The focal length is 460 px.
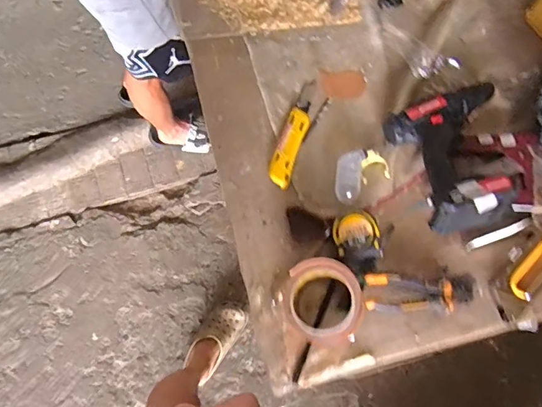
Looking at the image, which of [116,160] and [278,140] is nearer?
[278,140]

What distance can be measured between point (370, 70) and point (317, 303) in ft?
1.275

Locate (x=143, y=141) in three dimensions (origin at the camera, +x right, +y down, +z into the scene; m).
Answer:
(-0.425, -0.206, 1.530)

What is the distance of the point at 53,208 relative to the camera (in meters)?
1.500

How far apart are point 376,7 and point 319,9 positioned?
9.9 centimetres

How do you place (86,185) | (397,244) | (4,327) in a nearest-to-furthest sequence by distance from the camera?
(397,244)
(4,327)
(86,185)

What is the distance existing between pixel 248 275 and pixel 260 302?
43 millimetres

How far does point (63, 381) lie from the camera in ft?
4.340

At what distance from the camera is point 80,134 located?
5.157 feet

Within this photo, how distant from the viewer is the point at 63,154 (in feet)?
5.069

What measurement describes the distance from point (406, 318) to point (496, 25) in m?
0.528

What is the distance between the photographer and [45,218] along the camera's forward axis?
1.491m

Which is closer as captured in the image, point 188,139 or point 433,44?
point 433,44

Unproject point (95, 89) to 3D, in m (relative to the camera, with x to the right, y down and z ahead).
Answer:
(-0.644, -0.418, 1.685)

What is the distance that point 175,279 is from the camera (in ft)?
4.701

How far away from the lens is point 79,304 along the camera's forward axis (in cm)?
138.7

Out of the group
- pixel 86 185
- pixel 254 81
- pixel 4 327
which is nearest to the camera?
pixel 254 81

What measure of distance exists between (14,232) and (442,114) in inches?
53.44

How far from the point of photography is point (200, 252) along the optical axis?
1.462 m

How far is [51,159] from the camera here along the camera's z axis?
1535mm

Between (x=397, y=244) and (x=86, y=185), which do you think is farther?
(x=86, y=185)

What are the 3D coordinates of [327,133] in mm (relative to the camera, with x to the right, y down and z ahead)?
(90, -111, 733)

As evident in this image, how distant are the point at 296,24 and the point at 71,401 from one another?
1.179 meters
